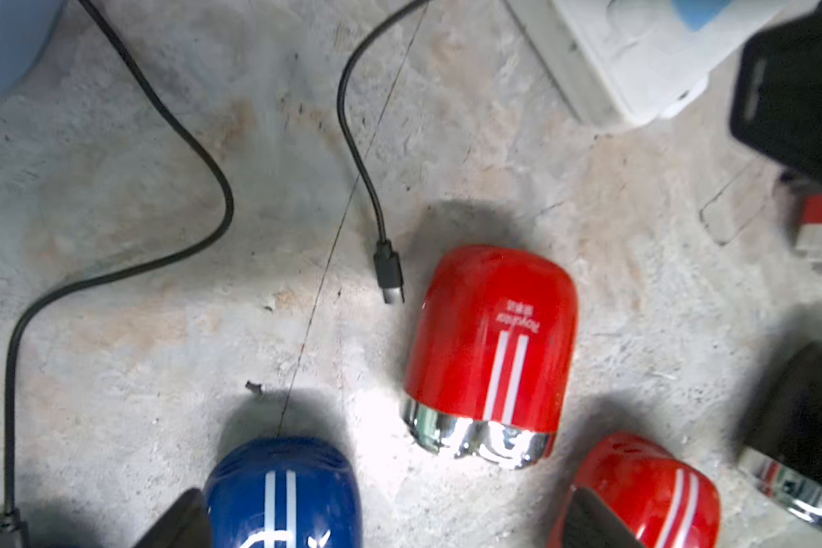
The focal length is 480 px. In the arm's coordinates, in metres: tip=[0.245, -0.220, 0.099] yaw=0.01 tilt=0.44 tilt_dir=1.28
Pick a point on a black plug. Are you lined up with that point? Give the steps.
Black plug: pixel (387, 260)
Where the gripper would land: (352, 358)
Error right in the image ≈ 0.012 m
Error up in the image ≈ 0.036 m
Image right, in the arm's axes = (cos(yaw), sin(yaw)) = (cos(0.01), sin(0.01)) = (1.000, 0.010)
Image up, in the arm's axes = (-sin(yaw), cos(yaw)) = (-0.010, 1.000)
Move = error right * image right + error up * image up = 0.012 * (1.000, 0.010) + 0.036 * (-0.010, 1.000) = (0.012, 0.036) m
Target = tip + move = (0.245, -0.220) + (0.012, 0.036) = (0.257, -0.184) m
Length of the move = sqrt(0.012^2 + 0.036^2) = 0.038 m
Lined up (within 0.02 m)? 0.038 >= 0.02, so no
